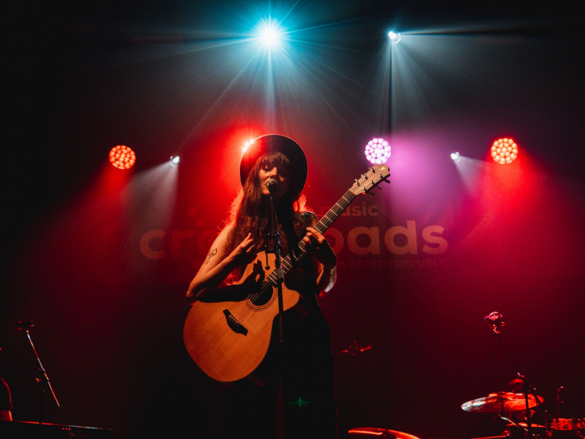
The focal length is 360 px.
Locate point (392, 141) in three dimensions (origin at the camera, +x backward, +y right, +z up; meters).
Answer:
(-6.54, 1.76, 1.38)

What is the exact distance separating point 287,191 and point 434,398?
4915mm

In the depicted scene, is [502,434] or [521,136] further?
[521,136]

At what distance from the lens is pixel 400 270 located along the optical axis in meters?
6.09

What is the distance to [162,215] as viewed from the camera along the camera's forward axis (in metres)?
6.19

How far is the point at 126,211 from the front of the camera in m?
6.15

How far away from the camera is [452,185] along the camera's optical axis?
6.43m

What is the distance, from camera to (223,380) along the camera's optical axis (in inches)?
74.3

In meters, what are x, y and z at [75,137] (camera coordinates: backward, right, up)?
(-6.21, -3.77, 1.42)

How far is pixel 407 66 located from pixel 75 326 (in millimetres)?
7050

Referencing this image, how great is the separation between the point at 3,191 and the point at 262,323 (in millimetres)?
6240

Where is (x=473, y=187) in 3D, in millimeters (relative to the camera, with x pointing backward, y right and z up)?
(-6419, 3123, 556)

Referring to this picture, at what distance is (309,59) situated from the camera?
6.31 meters

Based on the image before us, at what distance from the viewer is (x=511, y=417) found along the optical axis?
4867 millimetres

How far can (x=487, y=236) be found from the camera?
624 cm

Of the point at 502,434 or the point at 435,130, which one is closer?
the point at 502,434

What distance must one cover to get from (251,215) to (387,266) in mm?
4181

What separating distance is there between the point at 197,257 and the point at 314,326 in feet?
14.5

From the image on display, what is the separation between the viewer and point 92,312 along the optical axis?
5.78 metres

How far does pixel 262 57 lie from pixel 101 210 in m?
3.78
